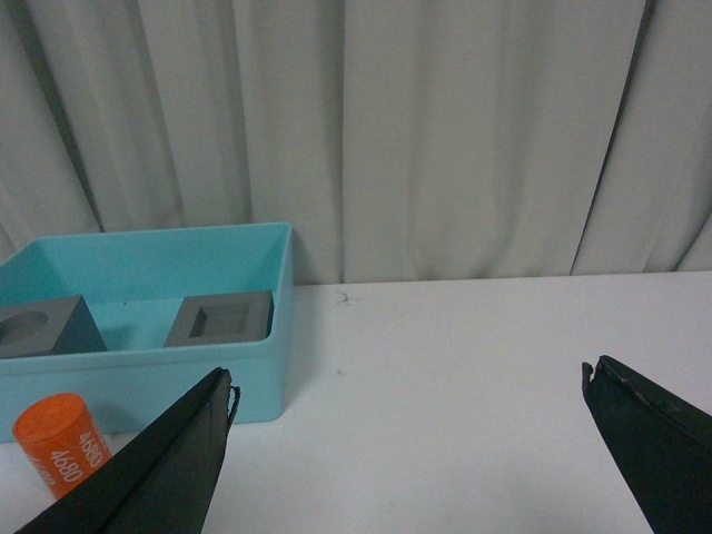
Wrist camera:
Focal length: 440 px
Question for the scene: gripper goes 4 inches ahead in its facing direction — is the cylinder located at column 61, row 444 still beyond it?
yes

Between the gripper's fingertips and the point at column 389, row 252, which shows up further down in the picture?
the gripper's fingertips

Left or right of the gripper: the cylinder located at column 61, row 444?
left

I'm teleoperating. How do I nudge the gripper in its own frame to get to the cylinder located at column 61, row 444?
left: 8.6 inches / down: 7.6 inches / forward: 5.2 inches

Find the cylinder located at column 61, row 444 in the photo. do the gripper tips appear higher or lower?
higher

